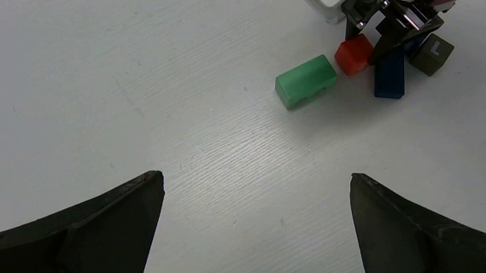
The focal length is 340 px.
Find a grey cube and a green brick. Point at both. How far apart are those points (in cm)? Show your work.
Grey cube: pixel (433, 53), depth ~ 35.8 cm
Green brick: pixel (296, 85), depth ~ 34.8 cm
Gap across the image ~ 15.3 cm
Depth gap = 35.8 - 34.8 = 1.0 cm
Total distance = sqrt(gap across the image**2 + depth gap**2) = sqrt(15.3**2 + 1.0**2) = 15.3 cm
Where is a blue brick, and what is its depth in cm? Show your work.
Position in the image: (389, 66)
Edge pixels: (374, 72), (403, 72)
Apparent span = 403 - 374 = 29 px
Actual span ~ 3.1 cm
Distance from the camera = focal length * actual span / apparent span = 340 * 3.1 / 29 = 36.3 cm
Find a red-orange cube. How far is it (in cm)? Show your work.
Position in the image: (354, 53)
Edge pixels: (339, 65), (370, 44)
Apparent span = sqrt((370 - 339)**2 + (65 - 44)**2) = 37 px
Actual span ~ 3.9 cm
Distance from the camera = focal length * actual span / apparent span = 340 * 3.9 / 37 = 35.8 cm
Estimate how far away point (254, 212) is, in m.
0.347
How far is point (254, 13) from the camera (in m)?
0.401
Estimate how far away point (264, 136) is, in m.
0.366
